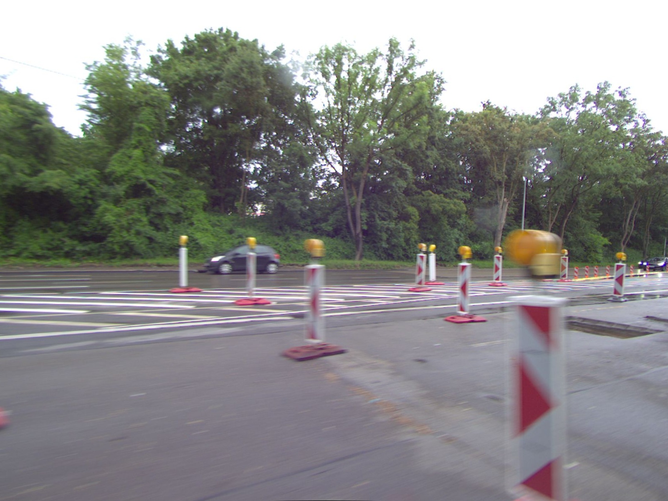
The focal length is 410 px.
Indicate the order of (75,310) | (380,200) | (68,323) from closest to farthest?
(68,323) → (75,310) → (380,200)

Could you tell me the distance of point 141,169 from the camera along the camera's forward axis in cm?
2278

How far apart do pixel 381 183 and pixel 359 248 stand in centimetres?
524

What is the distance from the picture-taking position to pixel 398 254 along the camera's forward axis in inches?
1276

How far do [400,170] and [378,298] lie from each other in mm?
19914

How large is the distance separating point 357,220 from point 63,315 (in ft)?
71.2

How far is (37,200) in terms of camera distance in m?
21.2

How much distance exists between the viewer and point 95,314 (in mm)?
7952

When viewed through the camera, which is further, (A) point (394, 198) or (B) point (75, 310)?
(A) point (394, 198)

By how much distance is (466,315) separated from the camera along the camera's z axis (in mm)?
9055

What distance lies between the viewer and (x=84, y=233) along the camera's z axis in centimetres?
2179

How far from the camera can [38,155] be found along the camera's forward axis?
20711mm

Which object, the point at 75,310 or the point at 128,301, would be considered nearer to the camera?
the point at 75,310

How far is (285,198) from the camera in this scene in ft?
85.6

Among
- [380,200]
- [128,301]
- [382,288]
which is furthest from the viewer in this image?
[380,200]

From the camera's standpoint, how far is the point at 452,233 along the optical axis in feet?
109

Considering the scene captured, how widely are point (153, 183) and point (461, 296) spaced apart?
19889 mm

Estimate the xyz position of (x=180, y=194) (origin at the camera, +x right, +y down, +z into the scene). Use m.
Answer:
(-10.02, -3.49, 26.62)

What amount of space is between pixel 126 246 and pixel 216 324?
16.7 meters

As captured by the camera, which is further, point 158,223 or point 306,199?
point 306,199

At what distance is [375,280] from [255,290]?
621 cm

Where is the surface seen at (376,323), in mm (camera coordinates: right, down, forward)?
(850, 1394, 8199)

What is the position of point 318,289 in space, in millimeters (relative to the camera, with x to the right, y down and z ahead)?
(-224, 544, 5943)
